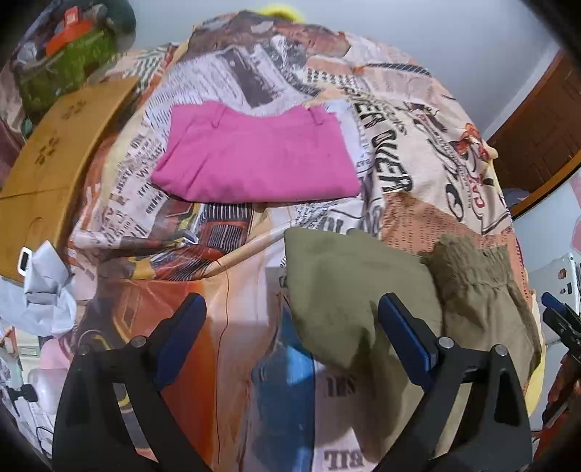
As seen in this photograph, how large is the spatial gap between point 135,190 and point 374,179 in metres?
0.267

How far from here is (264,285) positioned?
0.197m

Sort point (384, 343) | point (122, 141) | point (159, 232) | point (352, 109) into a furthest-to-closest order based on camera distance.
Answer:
point (352, 109) > point (122, 141) > point (159, 232) > point (384, 343)

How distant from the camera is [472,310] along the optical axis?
105 millimetres

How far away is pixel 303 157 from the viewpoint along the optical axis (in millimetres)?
258

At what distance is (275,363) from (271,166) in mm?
202

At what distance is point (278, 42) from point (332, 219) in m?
0.436

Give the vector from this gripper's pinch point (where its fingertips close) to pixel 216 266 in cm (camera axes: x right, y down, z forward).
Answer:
(-7.0, -0.4, 6.9)

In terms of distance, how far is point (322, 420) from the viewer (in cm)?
11.2

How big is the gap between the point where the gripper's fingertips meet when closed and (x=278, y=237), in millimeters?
93

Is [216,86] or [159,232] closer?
[159,232]

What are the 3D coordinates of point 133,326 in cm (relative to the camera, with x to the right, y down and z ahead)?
(-13.8, 8.2, 14.7)

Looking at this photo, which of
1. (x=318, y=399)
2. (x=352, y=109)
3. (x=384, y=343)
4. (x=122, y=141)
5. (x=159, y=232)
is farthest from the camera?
(x=352, y=109)

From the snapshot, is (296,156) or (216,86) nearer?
(296,156)

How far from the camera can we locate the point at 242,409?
12.2 centimetres

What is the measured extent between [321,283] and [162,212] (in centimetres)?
18.5

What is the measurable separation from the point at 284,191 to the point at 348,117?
7.11 inches

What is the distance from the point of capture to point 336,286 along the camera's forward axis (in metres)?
0.118

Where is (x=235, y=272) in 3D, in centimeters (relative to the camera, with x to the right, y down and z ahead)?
(-5.4, 3.7, 21.0)

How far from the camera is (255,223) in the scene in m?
0.249

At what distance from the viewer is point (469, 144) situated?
33.7 cm

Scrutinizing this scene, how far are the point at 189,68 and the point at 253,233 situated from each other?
0.360 m

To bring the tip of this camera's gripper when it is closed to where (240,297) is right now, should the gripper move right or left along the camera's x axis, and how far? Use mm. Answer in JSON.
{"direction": "left", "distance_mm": 46}

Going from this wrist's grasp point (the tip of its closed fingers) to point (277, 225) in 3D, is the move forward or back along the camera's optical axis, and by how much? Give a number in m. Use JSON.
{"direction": "forward", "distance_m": 0.104}

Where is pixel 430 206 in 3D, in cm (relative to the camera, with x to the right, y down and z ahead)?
(17.1, -3.3, 23.7)

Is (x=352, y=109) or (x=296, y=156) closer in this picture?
(x=296, y=156)

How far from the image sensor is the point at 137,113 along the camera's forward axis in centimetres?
27.1
